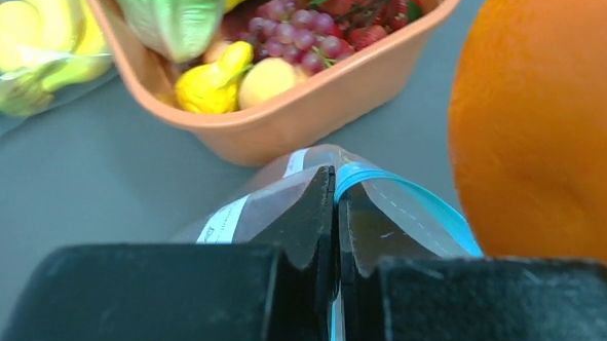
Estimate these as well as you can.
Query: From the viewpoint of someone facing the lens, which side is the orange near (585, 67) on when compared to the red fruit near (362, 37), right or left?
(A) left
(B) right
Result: (A) left
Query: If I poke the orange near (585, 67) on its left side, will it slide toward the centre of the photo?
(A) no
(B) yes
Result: (A) no
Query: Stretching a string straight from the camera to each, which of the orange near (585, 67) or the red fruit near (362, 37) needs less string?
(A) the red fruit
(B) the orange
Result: (B) the orange
